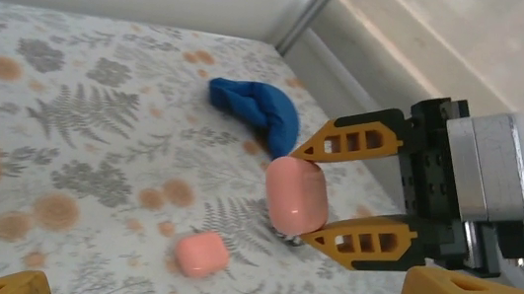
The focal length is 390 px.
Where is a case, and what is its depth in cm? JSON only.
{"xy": [296, 193], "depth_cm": 21.5}
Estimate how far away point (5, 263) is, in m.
0.32
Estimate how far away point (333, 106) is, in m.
0.95
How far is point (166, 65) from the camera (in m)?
0.63
